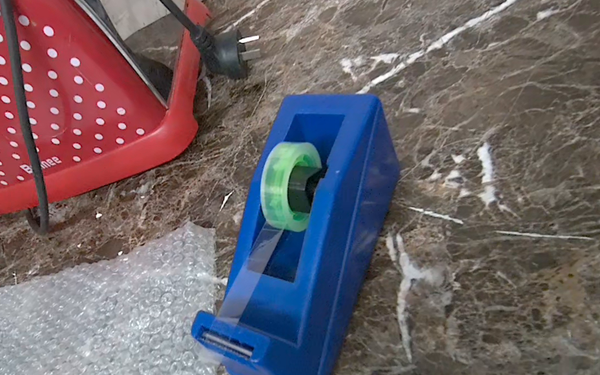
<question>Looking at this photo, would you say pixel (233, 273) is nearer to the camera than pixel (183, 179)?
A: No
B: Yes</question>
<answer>B</answer>
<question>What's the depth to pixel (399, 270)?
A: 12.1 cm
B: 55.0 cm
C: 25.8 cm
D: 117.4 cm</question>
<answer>C</answer>
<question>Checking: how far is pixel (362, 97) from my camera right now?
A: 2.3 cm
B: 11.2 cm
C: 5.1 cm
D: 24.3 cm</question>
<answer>D</answer>
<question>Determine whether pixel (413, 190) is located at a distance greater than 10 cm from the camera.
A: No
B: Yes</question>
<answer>B</answer>
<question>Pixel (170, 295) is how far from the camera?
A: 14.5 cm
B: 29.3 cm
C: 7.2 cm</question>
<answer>B</answer>
